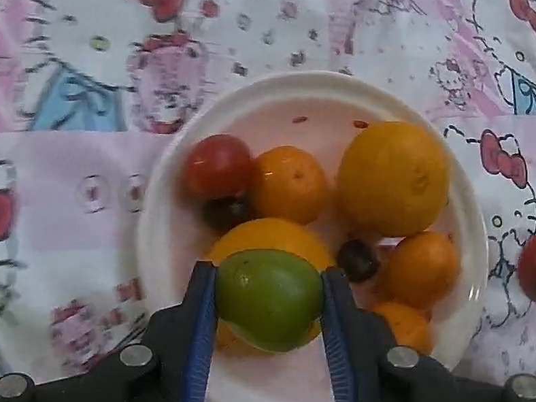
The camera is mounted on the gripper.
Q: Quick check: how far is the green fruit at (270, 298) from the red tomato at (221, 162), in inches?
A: 3.9
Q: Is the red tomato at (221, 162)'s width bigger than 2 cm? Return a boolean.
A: true
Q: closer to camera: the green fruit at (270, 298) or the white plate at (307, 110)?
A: green fruit
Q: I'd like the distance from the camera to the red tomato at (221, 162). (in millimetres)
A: 194
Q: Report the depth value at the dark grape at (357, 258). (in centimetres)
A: 22.0
